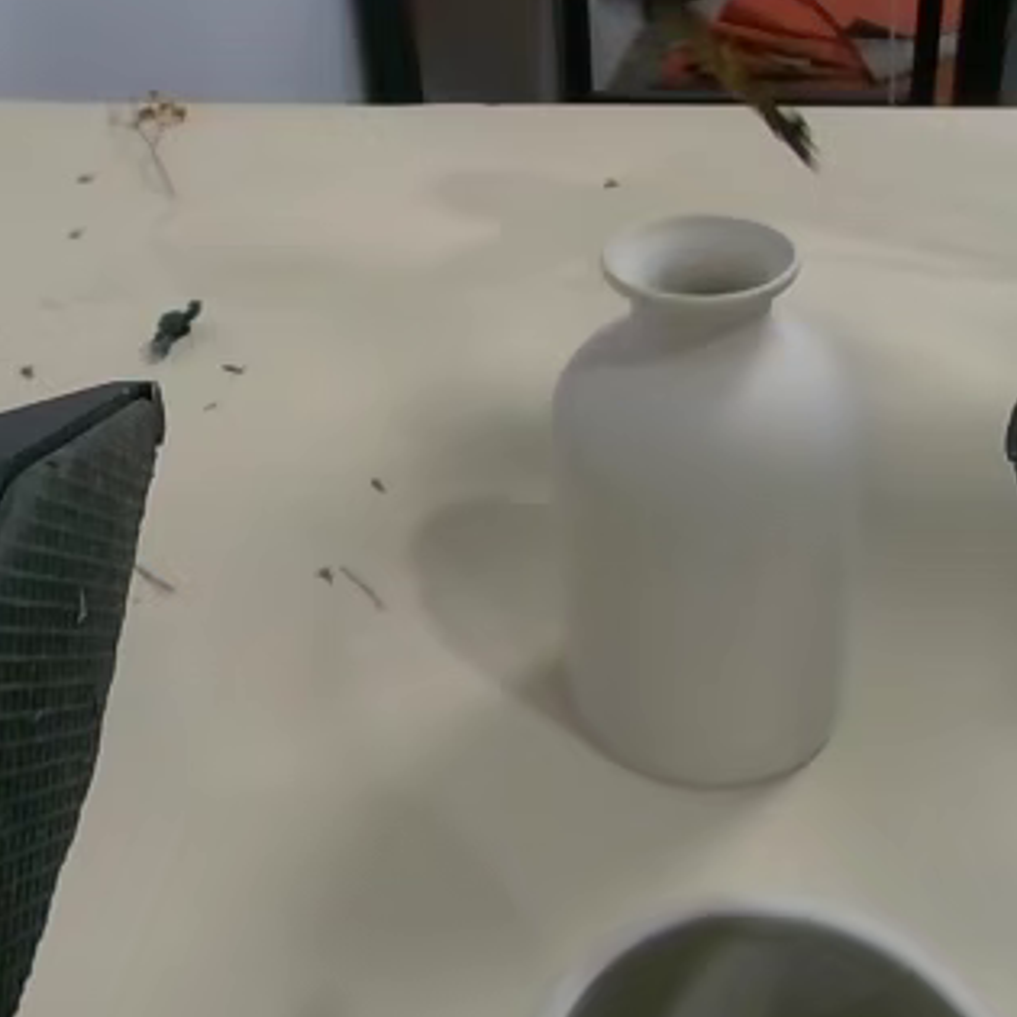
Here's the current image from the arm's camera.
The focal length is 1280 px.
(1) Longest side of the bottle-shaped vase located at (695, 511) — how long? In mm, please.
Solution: 142 millimeters
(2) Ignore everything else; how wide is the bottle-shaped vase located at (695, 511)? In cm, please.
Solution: 7.0 centimeters
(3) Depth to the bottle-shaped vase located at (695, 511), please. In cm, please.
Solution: 28.3 centimeters
